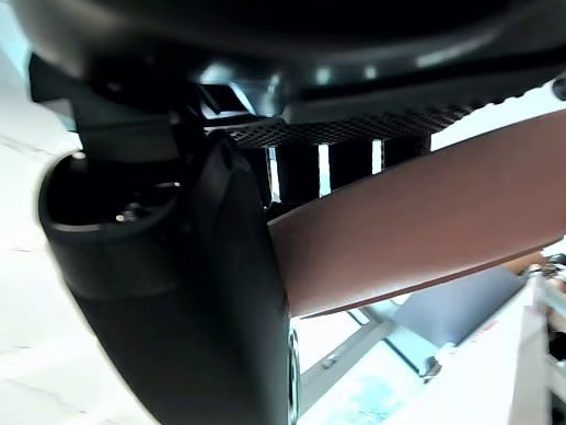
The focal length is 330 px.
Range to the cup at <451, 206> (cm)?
I'd estimate 7.8cm.
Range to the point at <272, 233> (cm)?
I'd estimate 8.5cm.
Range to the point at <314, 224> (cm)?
I'd estimate 8.3cm.
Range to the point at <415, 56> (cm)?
I'd estimate 5.0cm.
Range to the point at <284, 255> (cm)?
I'd estimate 8.3cm.
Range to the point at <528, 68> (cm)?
I'd estimate 5.1cm.
